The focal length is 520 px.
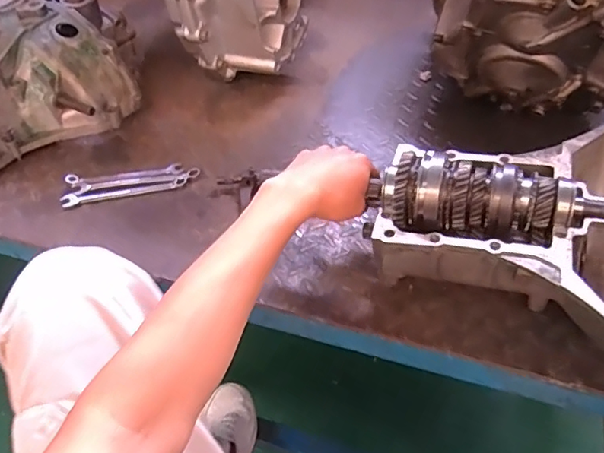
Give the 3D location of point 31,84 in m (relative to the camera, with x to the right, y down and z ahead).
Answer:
(-0.379, -0.199, 0.725)

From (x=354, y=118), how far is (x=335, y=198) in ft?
1.124

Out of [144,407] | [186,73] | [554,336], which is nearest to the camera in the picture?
[144,407]

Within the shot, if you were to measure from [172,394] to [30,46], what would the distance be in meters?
0.600

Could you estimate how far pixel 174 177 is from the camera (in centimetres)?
70.3

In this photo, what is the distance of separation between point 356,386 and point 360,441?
116mm

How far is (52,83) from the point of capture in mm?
721

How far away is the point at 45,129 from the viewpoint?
29.75 inches

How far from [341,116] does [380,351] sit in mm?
405

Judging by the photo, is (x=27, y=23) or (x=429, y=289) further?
(x=27, y=23)

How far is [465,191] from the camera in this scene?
1.572 feet

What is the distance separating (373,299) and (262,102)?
0.416 m

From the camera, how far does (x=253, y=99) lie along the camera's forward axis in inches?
33.09

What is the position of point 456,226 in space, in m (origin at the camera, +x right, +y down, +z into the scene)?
(0.151, 0.000, 0.504)

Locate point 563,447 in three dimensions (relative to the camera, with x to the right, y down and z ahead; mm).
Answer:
(519, 439, 1027)

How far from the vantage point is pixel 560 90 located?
69.1 centimetres

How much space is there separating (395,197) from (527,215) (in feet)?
0.393

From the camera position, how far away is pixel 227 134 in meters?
0.775

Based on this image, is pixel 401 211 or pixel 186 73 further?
pixel 186 73

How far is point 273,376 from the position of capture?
1.175 meters

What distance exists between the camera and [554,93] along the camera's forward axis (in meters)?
0.695

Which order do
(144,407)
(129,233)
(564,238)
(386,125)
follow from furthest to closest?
(386,125), (129,233), (564,238), (144,407)
